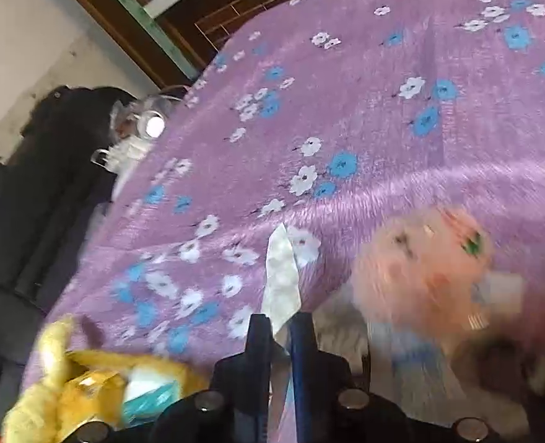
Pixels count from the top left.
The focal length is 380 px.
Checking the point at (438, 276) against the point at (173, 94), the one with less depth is the point at (438, 276).
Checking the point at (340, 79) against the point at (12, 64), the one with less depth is the point at (340, 79).
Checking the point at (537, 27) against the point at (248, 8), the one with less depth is the point at (537, 27).
